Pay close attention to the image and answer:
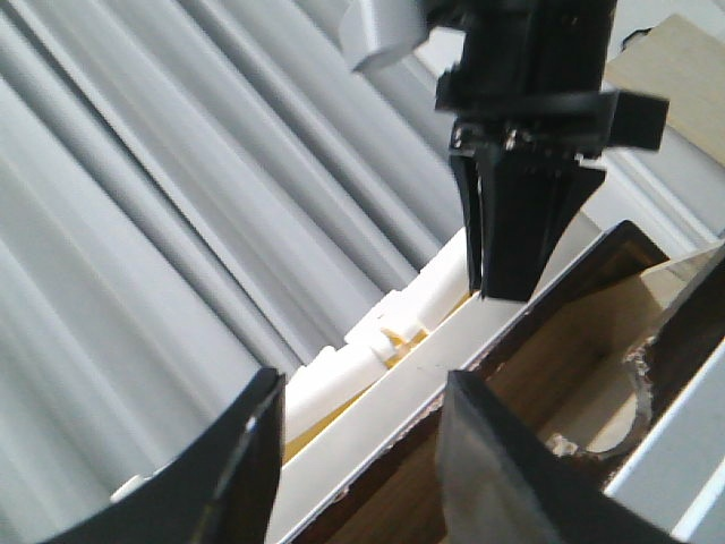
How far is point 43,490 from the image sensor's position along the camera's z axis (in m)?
0.721

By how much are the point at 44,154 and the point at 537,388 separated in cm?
81.4

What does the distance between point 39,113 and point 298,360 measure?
1.921ft

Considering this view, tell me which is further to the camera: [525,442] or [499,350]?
[499,350]

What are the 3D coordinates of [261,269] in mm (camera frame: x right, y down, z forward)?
(-163, 32, 891)

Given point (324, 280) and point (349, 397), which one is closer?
point (349, 397)

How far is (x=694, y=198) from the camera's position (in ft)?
3.550

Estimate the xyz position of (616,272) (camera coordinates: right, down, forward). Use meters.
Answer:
(0.170, 0.016, 0.377)

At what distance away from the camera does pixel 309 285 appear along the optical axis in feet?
2.962

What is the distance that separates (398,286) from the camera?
3.031 feet

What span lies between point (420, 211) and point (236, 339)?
0.405 m

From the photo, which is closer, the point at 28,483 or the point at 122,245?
the point at 28,483

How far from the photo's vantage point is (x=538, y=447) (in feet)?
0.275

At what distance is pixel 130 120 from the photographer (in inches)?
36.49

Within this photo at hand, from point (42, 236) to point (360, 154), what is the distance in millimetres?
539

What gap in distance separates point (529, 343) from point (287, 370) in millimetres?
546

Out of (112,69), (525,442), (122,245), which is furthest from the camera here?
(112,69)

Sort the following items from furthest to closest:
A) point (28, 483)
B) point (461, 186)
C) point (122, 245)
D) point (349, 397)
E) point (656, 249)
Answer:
point (122, 245)
point (28, 483)
point (656, 249)
point (349, 397)
point (461, 186)

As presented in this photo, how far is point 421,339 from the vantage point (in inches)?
12.98

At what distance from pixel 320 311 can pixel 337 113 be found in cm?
37.9

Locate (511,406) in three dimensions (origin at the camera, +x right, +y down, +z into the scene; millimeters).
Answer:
(99, 105, 376)

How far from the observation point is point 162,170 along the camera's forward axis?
893 mm

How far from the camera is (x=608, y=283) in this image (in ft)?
1.252
